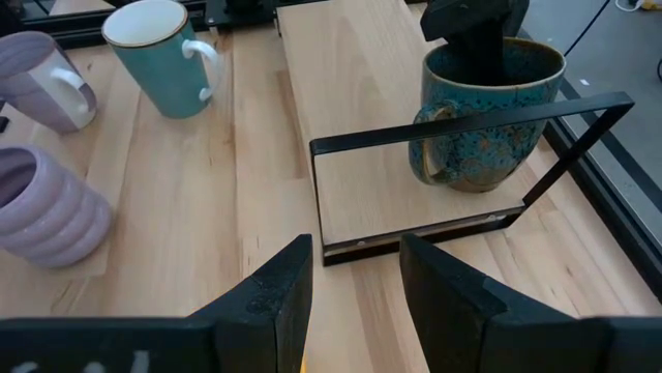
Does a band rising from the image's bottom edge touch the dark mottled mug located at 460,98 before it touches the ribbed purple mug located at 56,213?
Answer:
No.
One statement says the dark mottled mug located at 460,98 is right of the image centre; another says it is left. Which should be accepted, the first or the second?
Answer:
The first.
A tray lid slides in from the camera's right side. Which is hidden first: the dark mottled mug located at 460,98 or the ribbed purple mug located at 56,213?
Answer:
The dark mottled mug.
